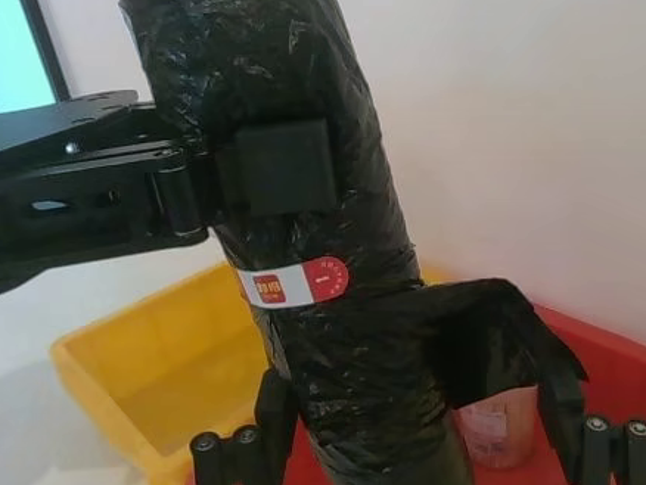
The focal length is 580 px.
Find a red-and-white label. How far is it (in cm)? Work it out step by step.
Pixel: (314, 280)
Edge pixels: (243, 292), (348, 275)
Size in the image = sqrt((348 - 243)**2 + (292 - 275)**2) = 106 px
True size ~ 2.6 cm
Depth = focal length * true size / size in the image = 580 * 2.6 / 106 = 14.2 cm
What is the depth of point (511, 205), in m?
0.406
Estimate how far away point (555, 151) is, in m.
0.365
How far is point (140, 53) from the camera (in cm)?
12.0
